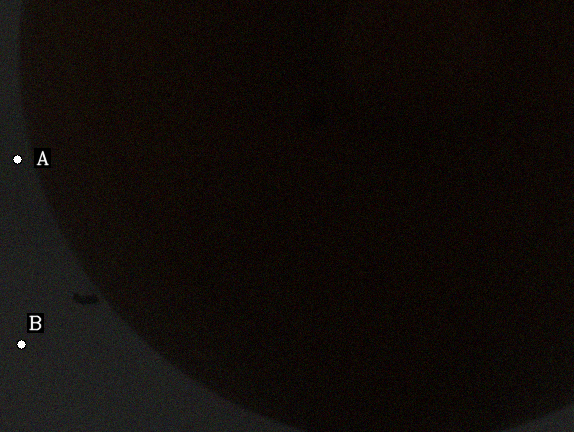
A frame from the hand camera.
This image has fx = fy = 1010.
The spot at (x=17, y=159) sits 0.188 meters from the camera.
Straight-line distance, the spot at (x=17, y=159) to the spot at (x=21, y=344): 0.035 meters.
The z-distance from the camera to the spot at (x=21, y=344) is 0.196 meters.
